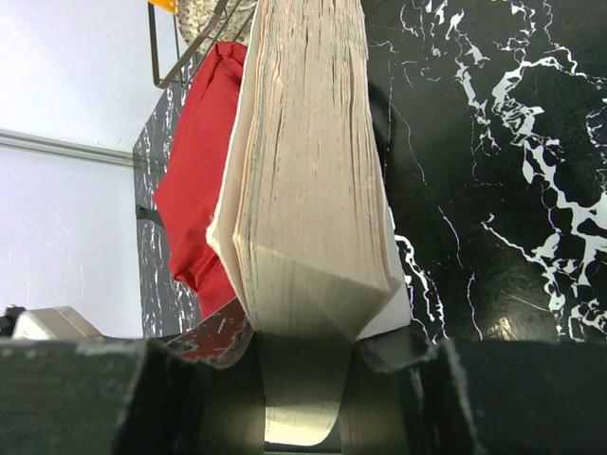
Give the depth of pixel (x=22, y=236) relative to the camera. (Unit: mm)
I'd estimate 796 mm.

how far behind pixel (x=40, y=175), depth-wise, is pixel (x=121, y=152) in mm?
Around 143 mm, I think.

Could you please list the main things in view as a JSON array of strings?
["thick book with yellowed pages", "red fabric item", "black surface with white marble-like veins", "dark gripper jaws", "metal wire frame", "white wall"]

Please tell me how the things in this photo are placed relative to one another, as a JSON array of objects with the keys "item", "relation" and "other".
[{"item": "red fabric item", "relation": "on", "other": "black veined surface"}, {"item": "red fabric item", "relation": "next to", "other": "book"}, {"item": "book", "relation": "between", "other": "gripper jaws"}]

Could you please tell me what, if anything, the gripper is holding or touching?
The gripper is holding a thick book with yellowed pages.

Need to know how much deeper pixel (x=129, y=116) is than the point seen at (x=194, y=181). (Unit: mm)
It's 423 mm deeper.

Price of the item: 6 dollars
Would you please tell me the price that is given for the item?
The price given is 6 dollars.

